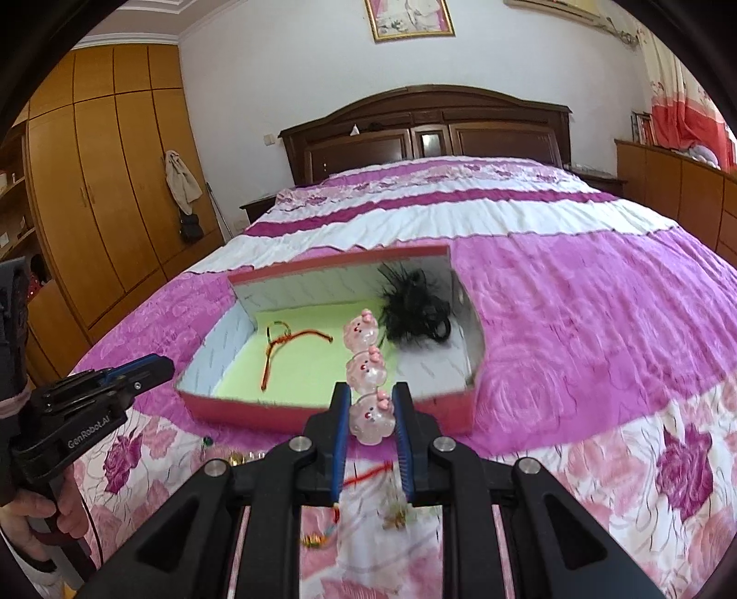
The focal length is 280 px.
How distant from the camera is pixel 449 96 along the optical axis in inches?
53.45

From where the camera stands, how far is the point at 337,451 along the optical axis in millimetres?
78

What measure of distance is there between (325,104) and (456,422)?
212.4 centimetres

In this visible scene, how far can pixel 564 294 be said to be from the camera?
0.281 meters

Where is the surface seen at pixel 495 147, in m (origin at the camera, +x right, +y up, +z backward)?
(0.797, 1.094, -1.412)

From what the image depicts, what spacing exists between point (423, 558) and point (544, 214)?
0.716 metres

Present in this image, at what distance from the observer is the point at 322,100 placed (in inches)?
60.16

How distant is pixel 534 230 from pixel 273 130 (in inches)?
80.45

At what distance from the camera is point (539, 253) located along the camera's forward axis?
0.386 metres

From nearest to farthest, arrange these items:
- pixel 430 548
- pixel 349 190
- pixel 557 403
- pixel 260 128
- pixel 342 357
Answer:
pixel 430 548 → pixel 557 403 → pixel 342 357 → pixel 349 190 → pixel 260 128

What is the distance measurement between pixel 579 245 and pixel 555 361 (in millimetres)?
329

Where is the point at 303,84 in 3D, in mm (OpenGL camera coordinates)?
(-471, 1686, -1458)

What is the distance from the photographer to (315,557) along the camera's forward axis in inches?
5.25

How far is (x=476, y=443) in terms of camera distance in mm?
181

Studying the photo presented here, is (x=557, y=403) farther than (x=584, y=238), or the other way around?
(x=584, y=238)

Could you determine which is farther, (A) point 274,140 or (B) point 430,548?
(A) point 274,140

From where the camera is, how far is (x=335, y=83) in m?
1.439

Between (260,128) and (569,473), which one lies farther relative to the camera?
(260,128)

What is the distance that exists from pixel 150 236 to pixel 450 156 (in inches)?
84.25

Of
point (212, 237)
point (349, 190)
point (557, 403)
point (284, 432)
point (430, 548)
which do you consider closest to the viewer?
point (430, 548)

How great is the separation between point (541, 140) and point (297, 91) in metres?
1.713

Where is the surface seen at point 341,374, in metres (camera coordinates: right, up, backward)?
(-0.027, -0.052, -0.270)

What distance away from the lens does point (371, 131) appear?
1.596 meters
